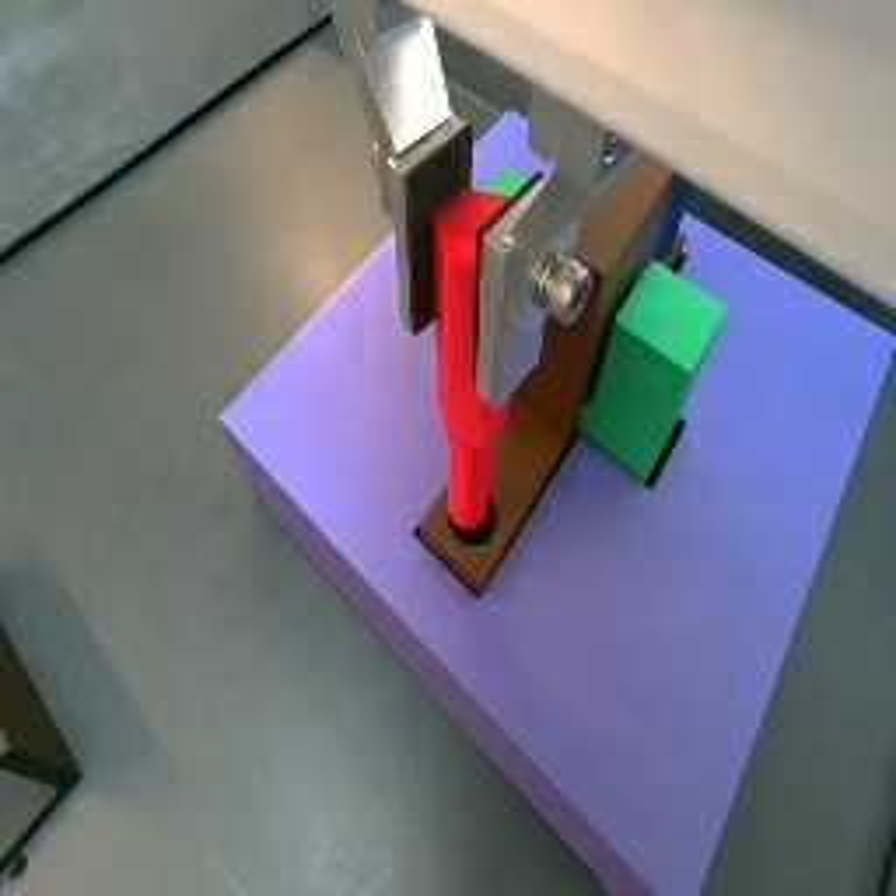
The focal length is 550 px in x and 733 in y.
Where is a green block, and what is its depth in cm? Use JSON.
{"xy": [659, 337], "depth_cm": 19.2}
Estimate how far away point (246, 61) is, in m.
0.447
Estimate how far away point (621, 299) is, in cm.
20.2
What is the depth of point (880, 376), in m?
0.251
